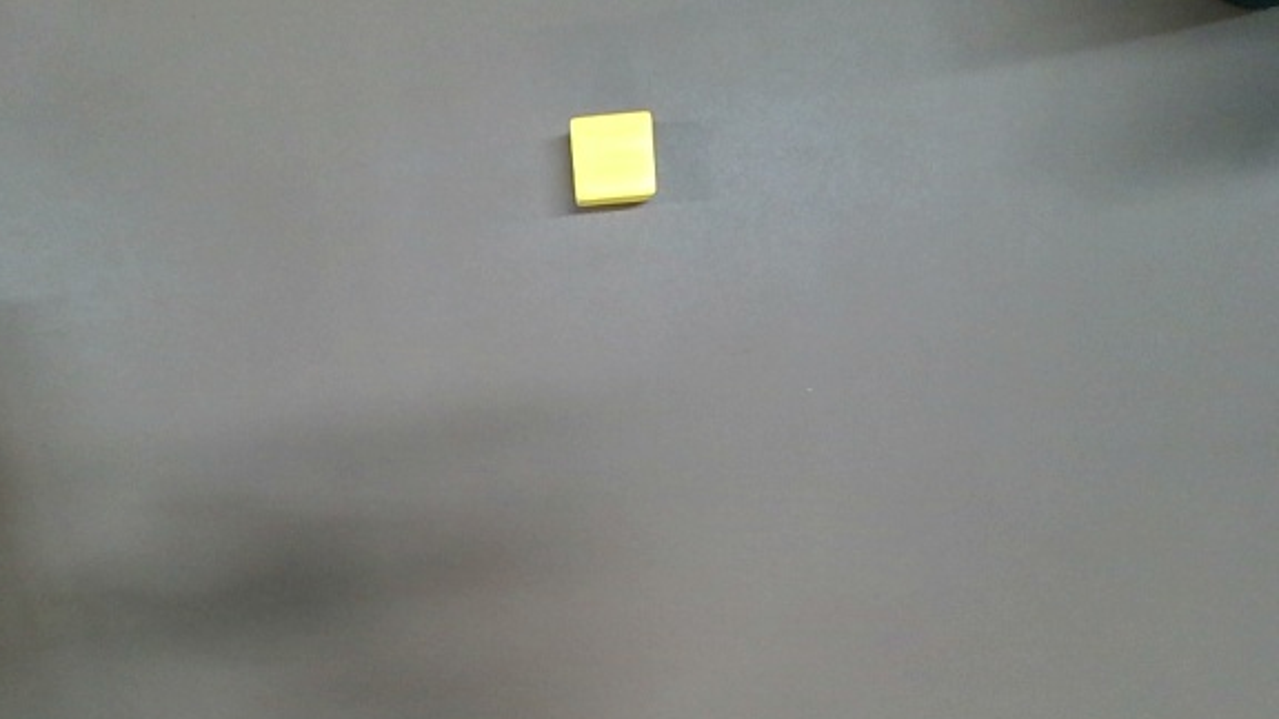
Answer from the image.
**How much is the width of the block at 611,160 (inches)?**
approx. 2.0 inches

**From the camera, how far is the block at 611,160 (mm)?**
approx. 514 millimeters

